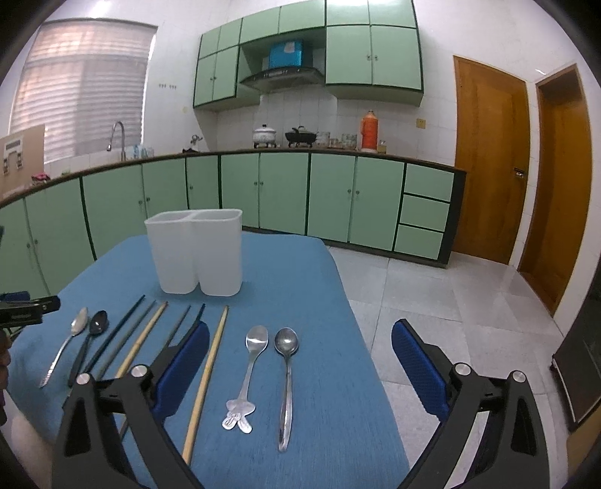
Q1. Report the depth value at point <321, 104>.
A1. About 1.978 meters.

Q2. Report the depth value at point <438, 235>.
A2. About 1.529 meters.

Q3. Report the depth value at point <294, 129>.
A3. About 1.784 meters.

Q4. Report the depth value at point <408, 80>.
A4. About 1.235 meters.

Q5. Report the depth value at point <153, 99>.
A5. About 1.554 meters.

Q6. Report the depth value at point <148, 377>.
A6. About 0.059 meters.

